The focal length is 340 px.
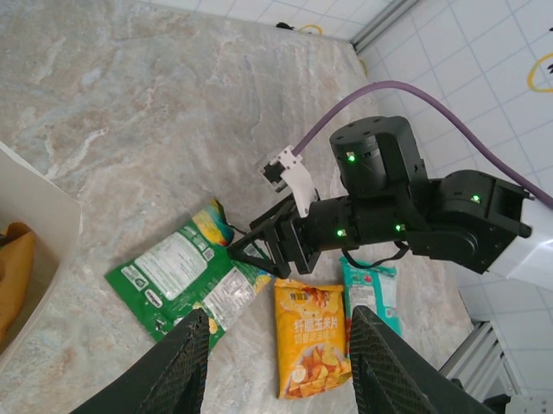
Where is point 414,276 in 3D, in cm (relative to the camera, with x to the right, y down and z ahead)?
(26.9, 13.1, 65.4)

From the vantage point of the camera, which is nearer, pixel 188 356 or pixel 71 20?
pixel 188 356

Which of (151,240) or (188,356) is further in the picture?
(151,240)

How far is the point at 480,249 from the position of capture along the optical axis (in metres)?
0.281

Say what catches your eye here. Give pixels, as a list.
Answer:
- paper bag (39,216)

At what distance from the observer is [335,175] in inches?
24.05

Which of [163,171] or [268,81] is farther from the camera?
[268,81]

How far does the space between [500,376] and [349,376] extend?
1.546 ft

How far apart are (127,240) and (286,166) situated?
0.191 meters

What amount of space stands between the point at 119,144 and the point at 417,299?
56.8 cm

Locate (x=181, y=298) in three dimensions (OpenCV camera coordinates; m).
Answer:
(-0.100, 0.096, 0.358)

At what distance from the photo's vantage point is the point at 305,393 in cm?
42.1

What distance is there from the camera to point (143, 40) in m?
0.465

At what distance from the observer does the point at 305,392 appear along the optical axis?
42.1 centimetres

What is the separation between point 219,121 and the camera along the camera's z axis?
1.631 ft

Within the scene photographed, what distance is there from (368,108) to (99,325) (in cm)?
66.3

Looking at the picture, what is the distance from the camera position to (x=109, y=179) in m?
0.379

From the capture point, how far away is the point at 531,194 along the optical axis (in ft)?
0.961
